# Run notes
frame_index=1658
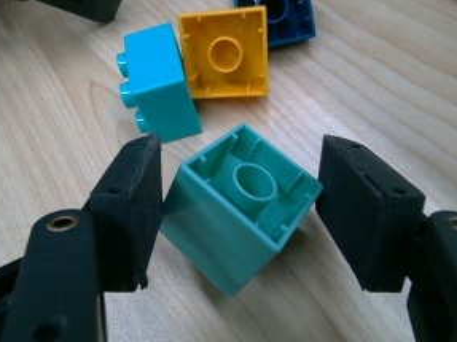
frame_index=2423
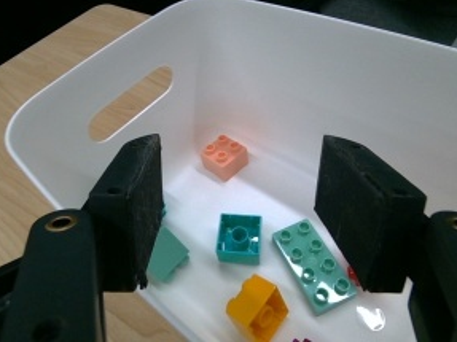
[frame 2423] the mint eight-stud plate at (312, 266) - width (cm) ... 3.1
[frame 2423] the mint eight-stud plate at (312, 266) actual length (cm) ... 6.4
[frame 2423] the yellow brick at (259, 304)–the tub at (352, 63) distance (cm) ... 16.2
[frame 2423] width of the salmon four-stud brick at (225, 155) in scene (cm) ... 3.6
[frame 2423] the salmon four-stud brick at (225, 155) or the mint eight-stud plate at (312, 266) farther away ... salmon four-stud brick
